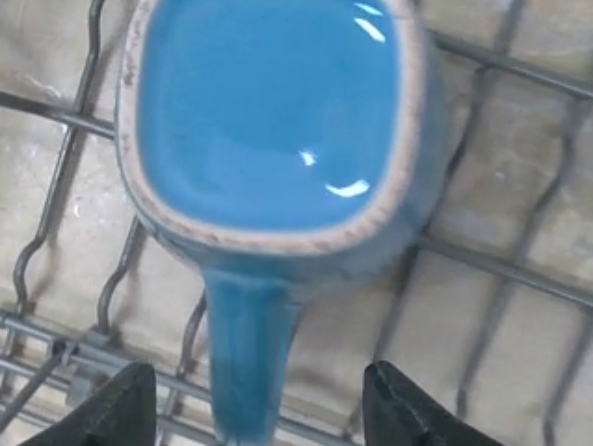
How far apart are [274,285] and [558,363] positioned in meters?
0.14

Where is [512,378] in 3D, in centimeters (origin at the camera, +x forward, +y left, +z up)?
(23.1, -6.9, -5.0)

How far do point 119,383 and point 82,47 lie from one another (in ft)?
0.47

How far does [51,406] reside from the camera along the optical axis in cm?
24.1

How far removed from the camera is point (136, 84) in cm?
12.2

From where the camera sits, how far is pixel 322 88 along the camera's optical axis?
0.12 meters

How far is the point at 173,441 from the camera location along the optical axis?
23.8 centimetres

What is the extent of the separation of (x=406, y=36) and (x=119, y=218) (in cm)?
14.2

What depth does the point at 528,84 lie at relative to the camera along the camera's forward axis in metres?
0.23

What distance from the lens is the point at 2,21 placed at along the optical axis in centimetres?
23.7

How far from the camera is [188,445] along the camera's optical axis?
0.779ft

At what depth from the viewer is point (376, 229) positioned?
0.12 metres

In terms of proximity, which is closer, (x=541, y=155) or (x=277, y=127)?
(x=277, y=127)

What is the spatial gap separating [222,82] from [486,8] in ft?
0.43

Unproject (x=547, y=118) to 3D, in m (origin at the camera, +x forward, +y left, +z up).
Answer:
(0.227, -0.075, 0.031)

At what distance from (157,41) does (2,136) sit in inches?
5.43

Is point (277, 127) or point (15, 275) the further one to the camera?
point (15, 275)

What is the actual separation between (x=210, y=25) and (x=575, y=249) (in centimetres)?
15.1

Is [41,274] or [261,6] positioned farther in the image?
[41,274]

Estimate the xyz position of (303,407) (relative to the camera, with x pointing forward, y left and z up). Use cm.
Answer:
(23.5, -0.2, -6.1)

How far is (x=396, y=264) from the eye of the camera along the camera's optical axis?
23.2cm
